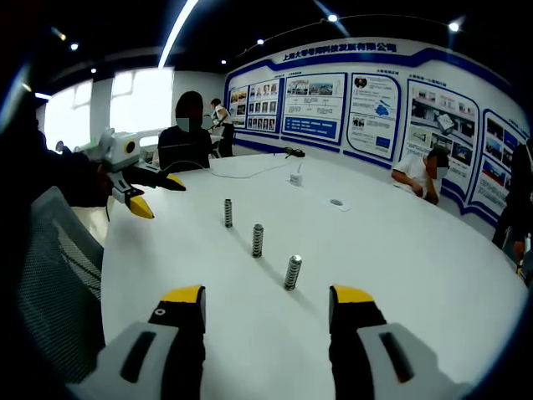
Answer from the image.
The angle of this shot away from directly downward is 65°.
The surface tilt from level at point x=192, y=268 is 0°.
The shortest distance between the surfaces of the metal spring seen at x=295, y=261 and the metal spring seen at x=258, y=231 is 6.8 cm.
